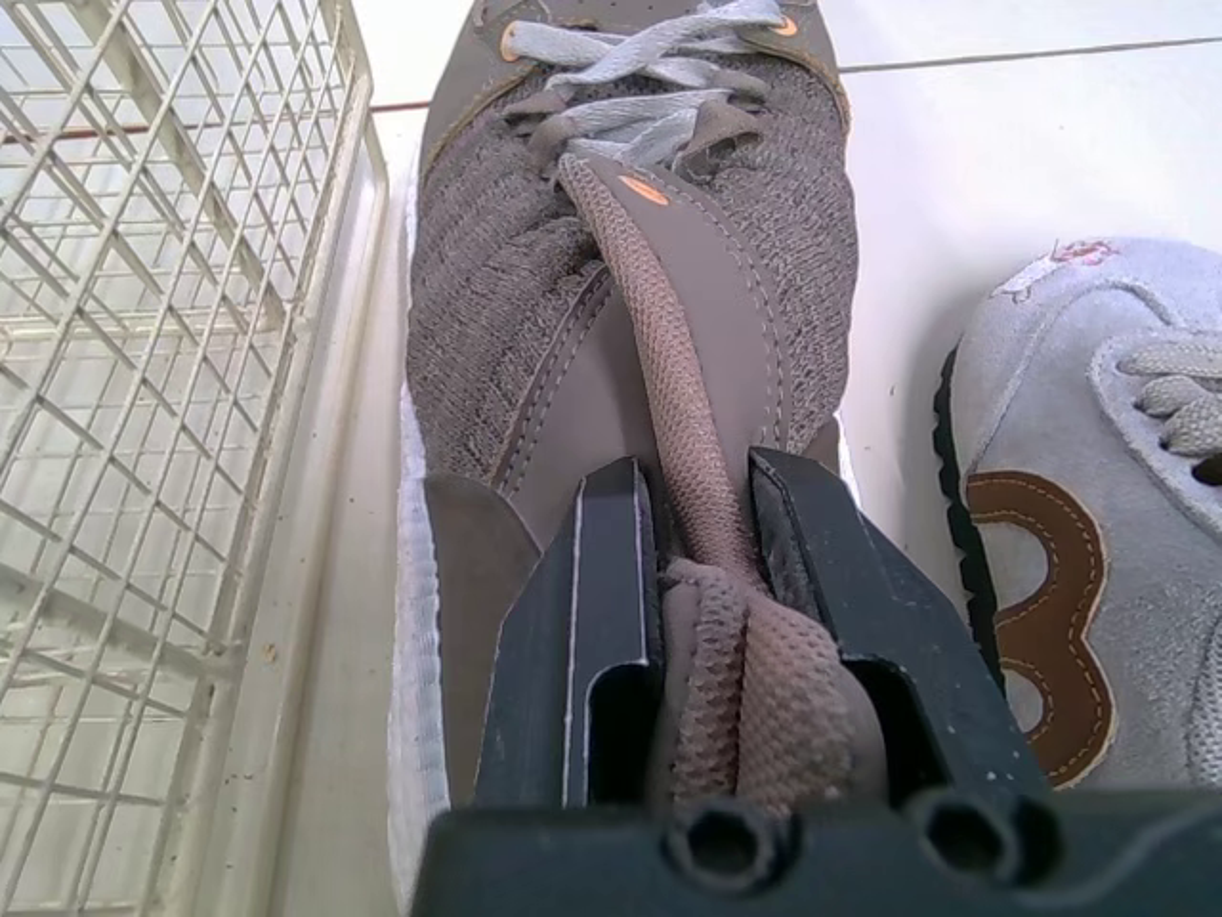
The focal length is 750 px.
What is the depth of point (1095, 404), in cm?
12.8
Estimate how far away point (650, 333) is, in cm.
9.7
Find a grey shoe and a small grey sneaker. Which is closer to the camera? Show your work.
Grey shoe: at (634, 262), depth ≈ 10.2 cm
Small grey sneaker: at (1079, 402), depth ≈ 12.9 cm
Depths: 10.2 < 12.9
Closer to the camera: grey shoe
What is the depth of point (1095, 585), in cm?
11.6
